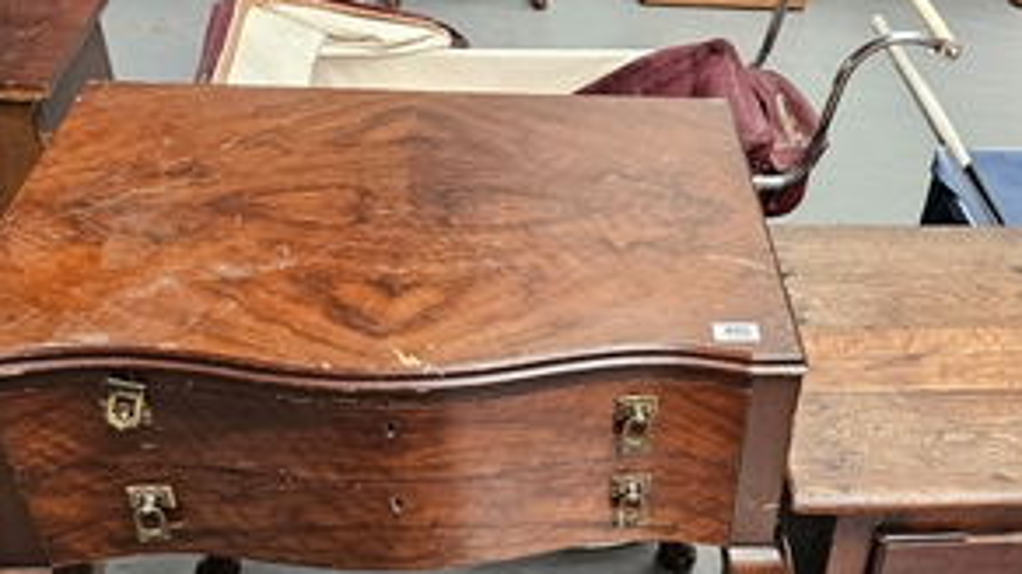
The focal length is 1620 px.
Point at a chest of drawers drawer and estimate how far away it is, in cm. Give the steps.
Position in the image: (369, 463)
Edges: (12, 470), (733, 463)
Size in pixels = sqrt((733 - 12)**2 + (470 - 463)**2) = 721 px
Actual size ~ 57.1 cm
Distance = focal length * actual size / size in pixels = 1620 * 57.1 / 721 = 128.3 cm
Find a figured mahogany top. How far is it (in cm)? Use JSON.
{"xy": [372, 239], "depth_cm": 132.3}
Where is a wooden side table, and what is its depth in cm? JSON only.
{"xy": [365, 365], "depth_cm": 120.0}
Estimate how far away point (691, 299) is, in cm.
129.8
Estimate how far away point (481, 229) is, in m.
1.350
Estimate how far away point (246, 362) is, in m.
1.198
